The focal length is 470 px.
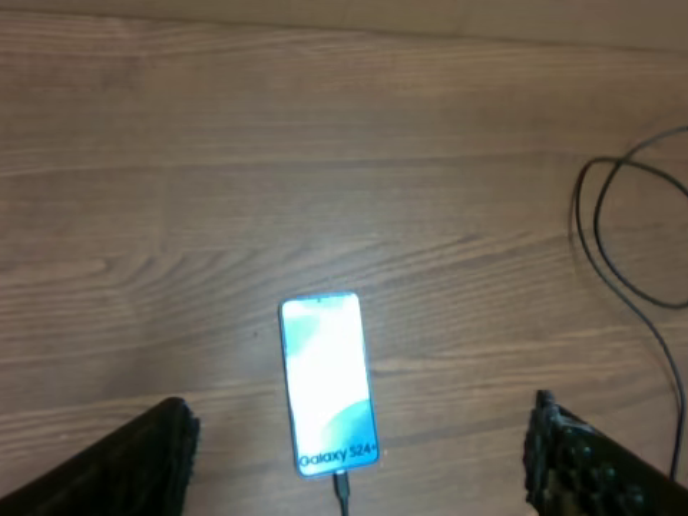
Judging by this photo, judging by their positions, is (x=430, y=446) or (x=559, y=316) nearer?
(x=430, y=446)

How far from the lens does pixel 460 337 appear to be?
47.6cm

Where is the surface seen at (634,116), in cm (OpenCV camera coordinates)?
(39.0, -19.0, 60.4)

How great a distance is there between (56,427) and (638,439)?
22.37 inches

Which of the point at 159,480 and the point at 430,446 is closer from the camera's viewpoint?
the point at 159,480

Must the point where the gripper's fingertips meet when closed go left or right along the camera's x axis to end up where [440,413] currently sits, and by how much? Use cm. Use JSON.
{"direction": "right", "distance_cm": 9.2}

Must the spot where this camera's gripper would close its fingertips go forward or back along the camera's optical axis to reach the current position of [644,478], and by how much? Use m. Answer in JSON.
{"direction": "back", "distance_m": 0.034}

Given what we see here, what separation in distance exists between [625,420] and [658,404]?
0.167ft

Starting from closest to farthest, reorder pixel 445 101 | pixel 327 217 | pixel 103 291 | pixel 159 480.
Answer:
1. pixel 159 480
2. pixel 103 291
3. pixel 327 217
4. pixel 445 101

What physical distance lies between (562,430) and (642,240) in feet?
1.909

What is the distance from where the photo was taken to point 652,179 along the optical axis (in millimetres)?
583

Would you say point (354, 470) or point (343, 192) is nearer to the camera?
point (354, 470)

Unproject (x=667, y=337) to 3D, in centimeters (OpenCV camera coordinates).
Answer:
(38.3, 9.4, 53.0)

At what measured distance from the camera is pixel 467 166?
52.9 cm

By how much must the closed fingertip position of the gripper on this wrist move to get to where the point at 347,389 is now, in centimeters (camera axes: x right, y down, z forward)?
(0.0, 8.8, 33.7)

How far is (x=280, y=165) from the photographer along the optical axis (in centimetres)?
48.2

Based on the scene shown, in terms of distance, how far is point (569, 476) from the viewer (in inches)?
3.11

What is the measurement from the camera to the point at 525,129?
1.834 ft

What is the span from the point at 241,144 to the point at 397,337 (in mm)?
251

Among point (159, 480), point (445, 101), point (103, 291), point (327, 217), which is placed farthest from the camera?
point (445, 101)

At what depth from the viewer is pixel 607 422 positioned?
1.600ft

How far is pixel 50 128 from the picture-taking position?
17.49 inches

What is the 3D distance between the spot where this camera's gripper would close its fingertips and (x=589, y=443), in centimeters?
4.2

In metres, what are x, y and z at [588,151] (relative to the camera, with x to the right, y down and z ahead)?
(0.309, -0.135, 0.572)

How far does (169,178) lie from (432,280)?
280 millimetres

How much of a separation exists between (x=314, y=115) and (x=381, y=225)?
14.0 cm

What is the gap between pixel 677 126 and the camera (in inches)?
24.26
